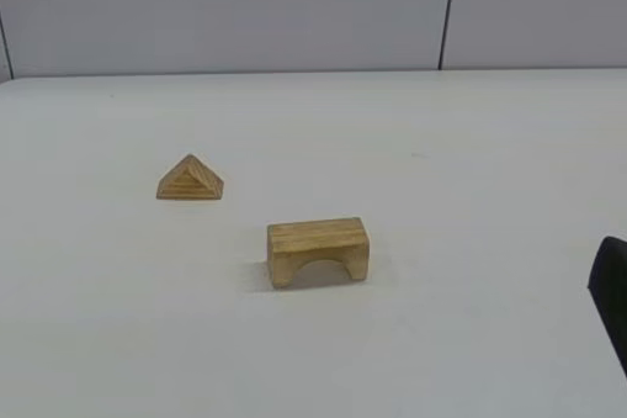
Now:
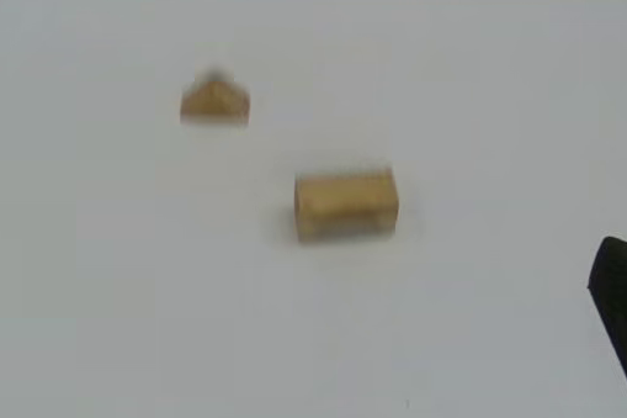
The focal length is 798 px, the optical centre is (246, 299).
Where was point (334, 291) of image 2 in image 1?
[311, 329]
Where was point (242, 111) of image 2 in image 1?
[216, 190]
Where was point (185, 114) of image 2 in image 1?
[160, 197]
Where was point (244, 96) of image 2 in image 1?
[218, 179]
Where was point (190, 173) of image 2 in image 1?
[166, 239]
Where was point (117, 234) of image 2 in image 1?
[92, 289]
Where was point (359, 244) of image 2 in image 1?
[333, 292]
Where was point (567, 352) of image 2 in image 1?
[551, 374]
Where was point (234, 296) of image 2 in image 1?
[210, 336]
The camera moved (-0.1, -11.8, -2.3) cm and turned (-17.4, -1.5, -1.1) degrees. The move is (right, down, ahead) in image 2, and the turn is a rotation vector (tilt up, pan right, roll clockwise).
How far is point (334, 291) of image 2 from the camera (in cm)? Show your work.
In image 1: (311, 329)
Lens distortion: small
Corrected for the turn = (311, 329) rotated by (17.4, 1.5, 1.1) degrees = (337, 83)
Disparity in y = 83 - 291 = -208 px
Pixels from centre = 83 - 299 = -216 px
Depth = (focal length * move down - pixels from centre * move ahead) / disparity = (798 * (-11.8) - (-216) * (-2.3)) / (-208) = (-9416.4 - 496.8) / (-208) = -9913.2 / (-208) = 47.7 cm
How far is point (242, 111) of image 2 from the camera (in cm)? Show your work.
In image 1: (216, 190)
Lens distortion: small
Corrected for the turn = (216, 190) rotated by (17.4, 1.5, 1.1) degrees = (240, -76)
Disparity in y = -76 - 111 = -187 px
Pixels from centre = -76 - 299 = -375 px
Depth = (focal length * move down - pixels from centre * move ahead) / disparity = (798 * (-11.8) - (-375) * (-2.3)) / (-187) = (-9416.4 - 862.5) / (-187) = -10278.9 / (-187) = 55.0 cm
